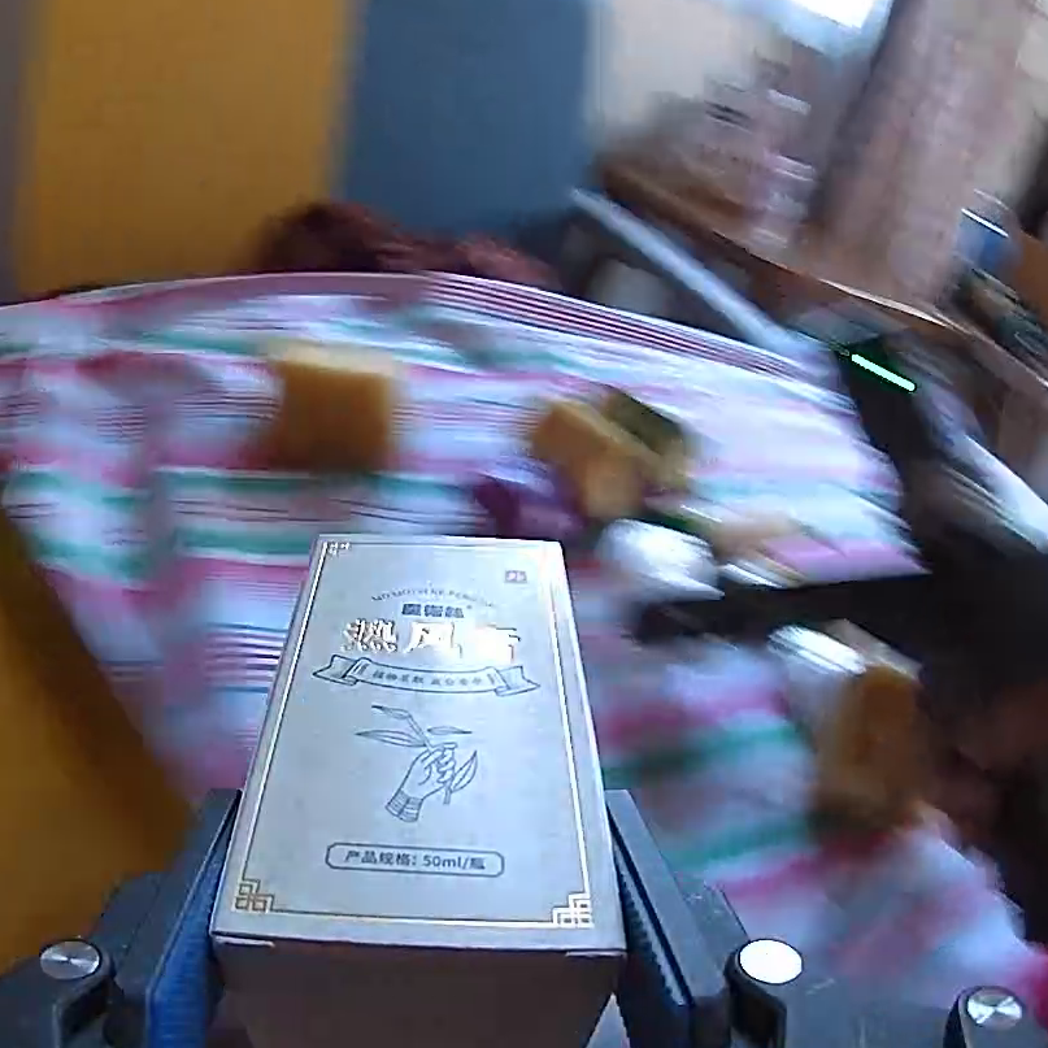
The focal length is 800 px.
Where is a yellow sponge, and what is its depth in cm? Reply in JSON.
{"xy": [336, 399], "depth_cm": 36.1}
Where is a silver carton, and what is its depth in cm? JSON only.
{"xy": [416, 921], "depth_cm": 8.9}
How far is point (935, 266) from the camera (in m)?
1.409
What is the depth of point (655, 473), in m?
0.382
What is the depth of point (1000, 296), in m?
1.432
